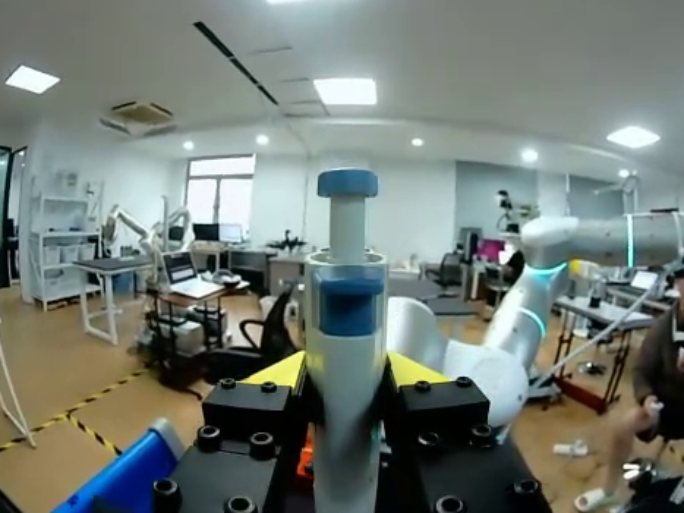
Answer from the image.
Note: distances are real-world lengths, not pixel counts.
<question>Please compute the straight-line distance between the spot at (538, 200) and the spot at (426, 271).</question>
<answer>Straight line: 8.8 ft.</answer>
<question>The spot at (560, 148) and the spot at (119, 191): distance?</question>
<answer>22.7 ft or so.</answer>
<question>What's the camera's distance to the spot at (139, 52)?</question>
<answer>I'd say 5.7 ft.</answer>
